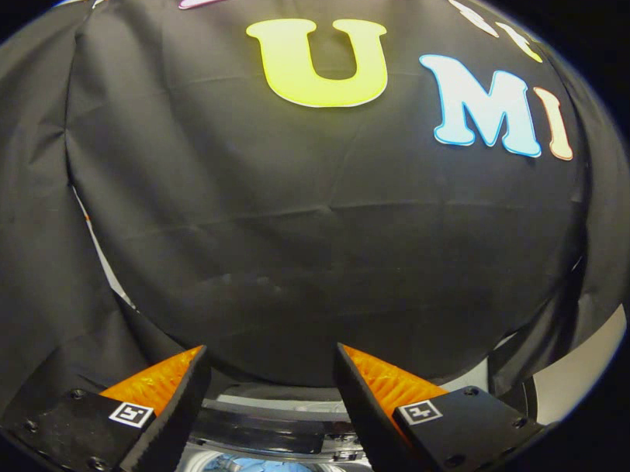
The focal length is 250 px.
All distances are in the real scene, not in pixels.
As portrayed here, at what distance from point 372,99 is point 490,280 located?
725 mm

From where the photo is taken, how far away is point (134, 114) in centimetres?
39.7

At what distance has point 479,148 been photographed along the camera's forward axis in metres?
0.528

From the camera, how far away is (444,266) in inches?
26.74

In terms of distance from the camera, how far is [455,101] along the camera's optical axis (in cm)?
47.6

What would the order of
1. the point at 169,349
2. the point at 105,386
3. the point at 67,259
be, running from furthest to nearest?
the point at 169,349 > the point at 105,386 > the point at 67,259

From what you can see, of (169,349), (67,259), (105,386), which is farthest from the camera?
(169,349)

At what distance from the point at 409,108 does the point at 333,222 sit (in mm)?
384

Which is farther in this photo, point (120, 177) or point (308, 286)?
point (308, 286)

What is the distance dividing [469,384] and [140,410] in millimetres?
1559

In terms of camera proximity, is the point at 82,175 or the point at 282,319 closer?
the point at 82,175

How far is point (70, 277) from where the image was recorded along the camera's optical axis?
37.7cm

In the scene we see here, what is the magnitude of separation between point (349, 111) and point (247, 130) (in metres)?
0.239

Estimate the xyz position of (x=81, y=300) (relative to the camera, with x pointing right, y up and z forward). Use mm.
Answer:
(-561, -172, 404)

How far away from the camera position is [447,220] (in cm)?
62.4

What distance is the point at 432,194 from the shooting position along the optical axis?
0.599m

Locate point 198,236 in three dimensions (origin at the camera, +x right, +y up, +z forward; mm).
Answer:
(-281, 3, 571)

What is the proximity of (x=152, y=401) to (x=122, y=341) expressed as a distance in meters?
0.699

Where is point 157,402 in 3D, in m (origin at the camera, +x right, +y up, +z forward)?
(-0.060, -0.076, 0.065)

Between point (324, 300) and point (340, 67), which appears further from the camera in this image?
point (324, 300)

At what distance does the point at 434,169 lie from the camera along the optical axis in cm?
57.3

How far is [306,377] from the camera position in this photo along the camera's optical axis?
2.923 ft

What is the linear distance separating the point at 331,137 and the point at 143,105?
0.441 metres
